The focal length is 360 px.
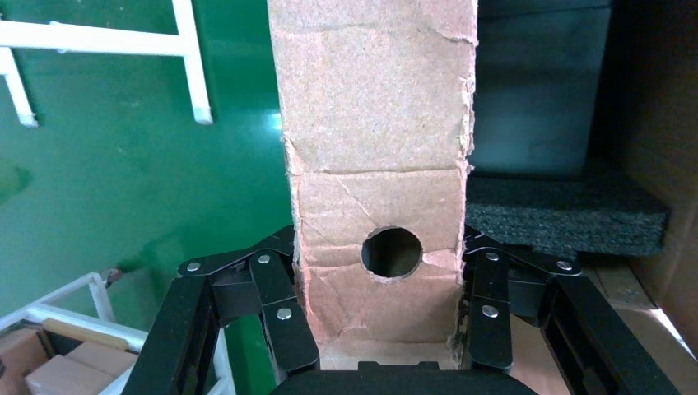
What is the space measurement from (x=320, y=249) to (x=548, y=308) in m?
0.076

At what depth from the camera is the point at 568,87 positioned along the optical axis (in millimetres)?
358

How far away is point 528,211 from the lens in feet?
1.106

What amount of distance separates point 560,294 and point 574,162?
0.335 metres

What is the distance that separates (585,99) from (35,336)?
2.093 m

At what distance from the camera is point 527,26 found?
34.8 cm

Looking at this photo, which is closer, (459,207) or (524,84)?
(459,207)

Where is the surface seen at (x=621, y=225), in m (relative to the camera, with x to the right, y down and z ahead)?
(0.239, 0.020, 0.311)

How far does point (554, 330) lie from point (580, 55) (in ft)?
1.101

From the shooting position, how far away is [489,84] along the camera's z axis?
382 mm

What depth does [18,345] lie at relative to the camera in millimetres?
1458

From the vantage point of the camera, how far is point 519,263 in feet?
0.402

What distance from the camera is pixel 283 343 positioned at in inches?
3.33

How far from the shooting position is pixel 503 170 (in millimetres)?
414

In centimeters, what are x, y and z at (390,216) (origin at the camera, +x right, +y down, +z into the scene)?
(1.2, 0.5, 10.9)

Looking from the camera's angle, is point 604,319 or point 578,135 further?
point 578,135

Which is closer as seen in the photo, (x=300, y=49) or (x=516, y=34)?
(x=300, y=49)

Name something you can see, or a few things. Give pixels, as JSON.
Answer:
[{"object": "box", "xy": [378, 164]}]
